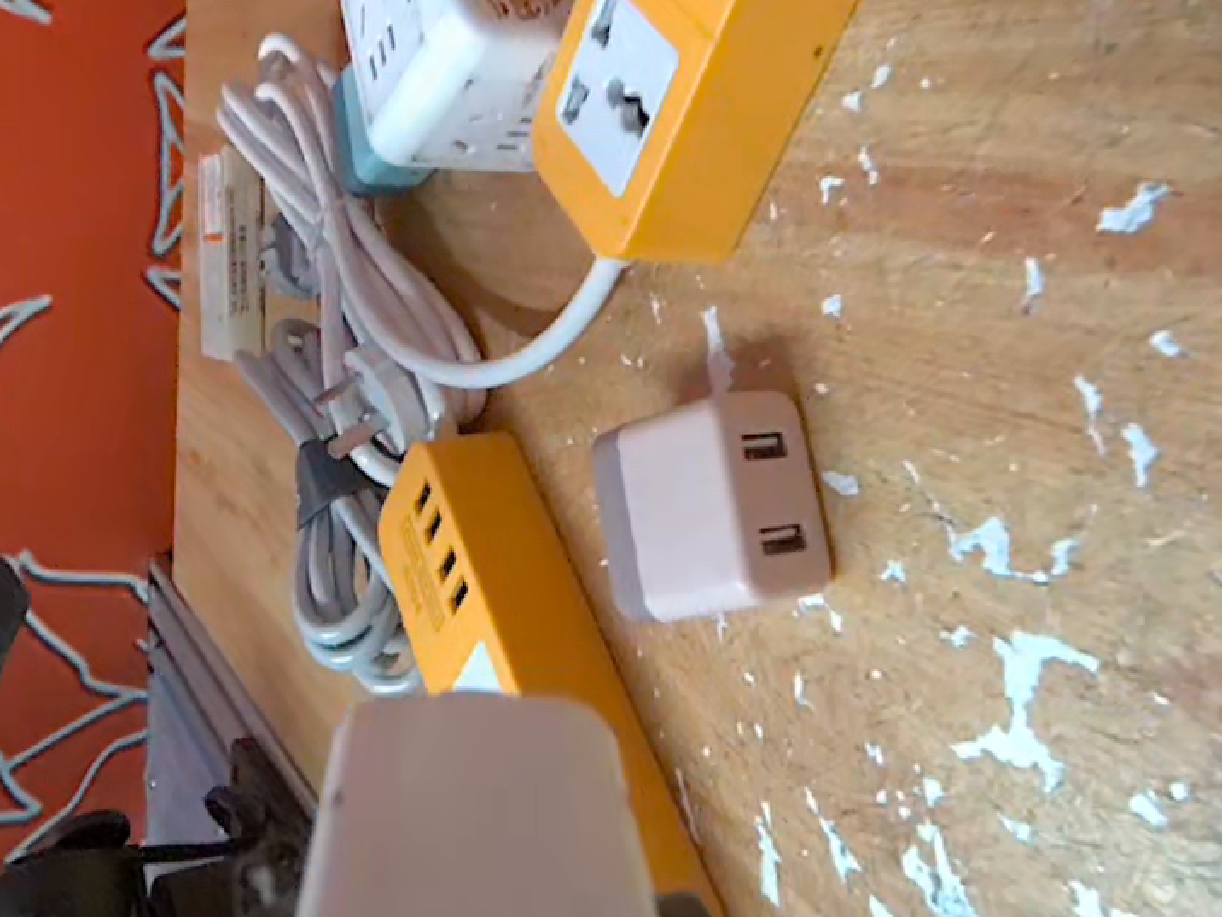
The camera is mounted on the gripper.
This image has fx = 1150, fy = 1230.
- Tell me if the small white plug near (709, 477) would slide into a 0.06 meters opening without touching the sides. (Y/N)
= Y
